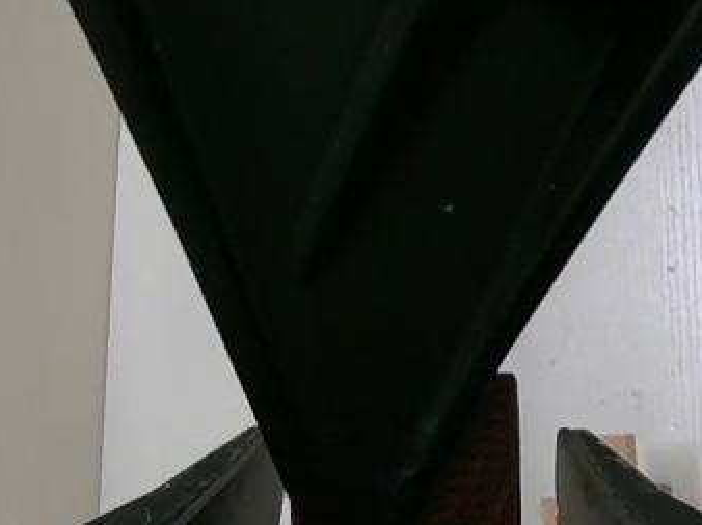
Need to know the nearer one: the point at <173, 50> or the point at <123, 430>.
[A] the point at <173, 50>
[B] the point at <123, 430>
Answer: [A]
Which is nearer to us in this shot, the point at <59, 511> or the point at <538, 1>?
[A] the point at <59, 511>
[B] the point at <538, 1>
Answer: [B]
The point at <611, 239> — depth?
[A] 1.128m
[B] 0.438m
[C] 0.703m
[D] 0.273m
Answer: [B]
distance from camera to the point at <337, 169>?
[A] 0.034m
[B] 0.083m
[C] 0.053m
Answer: [B]
What is the distance between the camera and the point at <493, 413>?
[A] 0.174m
[B] 0.549m
[C] 0.309m
[D] 0.098m
Answer: [D]
Let me check the distance from the point at <538, 1> to the point at <493, 413>.
[A] 0.080m
[B] 0.047m
Answer: [B]
